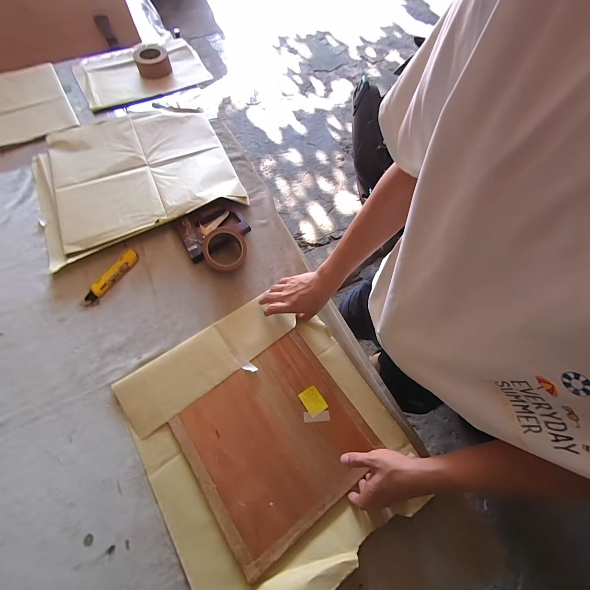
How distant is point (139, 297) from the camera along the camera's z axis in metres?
0.61

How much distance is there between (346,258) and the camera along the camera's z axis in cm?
50.2

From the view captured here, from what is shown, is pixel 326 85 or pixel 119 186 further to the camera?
pixel 326 85

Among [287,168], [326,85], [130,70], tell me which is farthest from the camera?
[326,85]

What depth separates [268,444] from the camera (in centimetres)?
50.2

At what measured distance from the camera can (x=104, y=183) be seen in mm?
727

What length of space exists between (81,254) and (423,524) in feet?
2.94

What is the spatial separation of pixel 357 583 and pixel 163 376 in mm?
476

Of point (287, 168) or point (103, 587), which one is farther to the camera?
point (287, 168)

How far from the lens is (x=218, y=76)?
7.402 feet

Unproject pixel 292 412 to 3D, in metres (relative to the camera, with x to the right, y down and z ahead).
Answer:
(-0.005, 0.227, 0.529)

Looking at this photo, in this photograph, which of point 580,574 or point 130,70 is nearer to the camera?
point 130,70

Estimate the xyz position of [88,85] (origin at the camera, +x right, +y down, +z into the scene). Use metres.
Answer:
(-0.701, -0.712, 0.931)

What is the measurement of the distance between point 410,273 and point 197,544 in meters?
0.53

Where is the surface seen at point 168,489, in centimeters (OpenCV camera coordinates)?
(-21.8, 33.6, 47.3)

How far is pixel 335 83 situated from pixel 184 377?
8.842 feet

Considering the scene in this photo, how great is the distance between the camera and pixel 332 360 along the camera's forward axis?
1.902 feet

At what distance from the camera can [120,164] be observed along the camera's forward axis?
0.76 m

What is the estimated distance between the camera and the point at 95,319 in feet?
1.93

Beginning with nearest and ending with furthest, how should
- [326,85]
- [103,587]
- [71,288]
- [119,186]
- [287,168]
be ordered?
[103,587]
[71,288]
[119,186]
[287,168]
[326,85]

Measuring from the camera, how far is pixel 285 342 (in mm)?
588

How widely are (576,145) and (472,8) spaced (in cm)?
12.2

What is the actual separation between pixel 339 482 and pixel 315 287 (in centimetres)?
34.9
